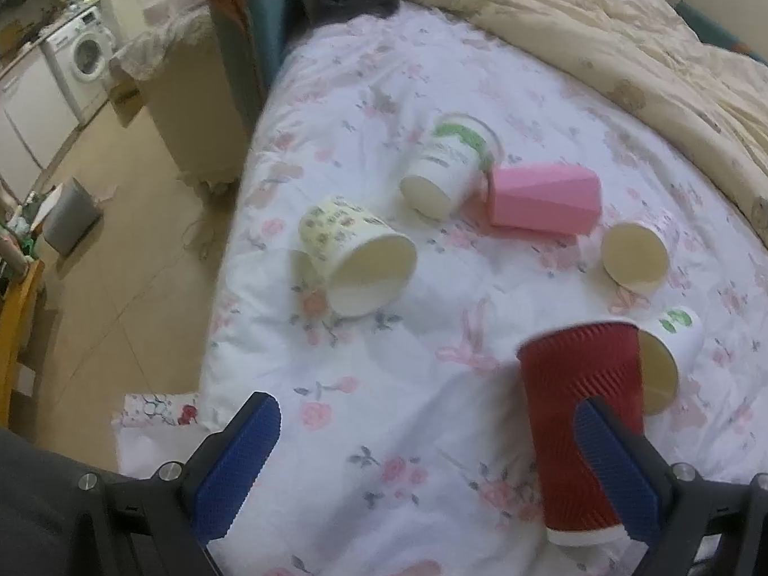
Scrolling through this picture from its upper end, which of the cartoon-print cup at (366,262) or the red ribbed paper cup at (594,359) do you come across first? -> the cartoon-print cup
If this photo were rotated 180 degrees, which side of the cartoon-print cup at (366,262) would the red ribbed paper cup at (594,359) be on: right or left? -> left
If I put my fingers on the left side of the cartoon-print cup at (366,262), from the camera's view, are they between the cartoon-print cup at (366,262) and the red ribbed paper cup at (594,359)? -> no
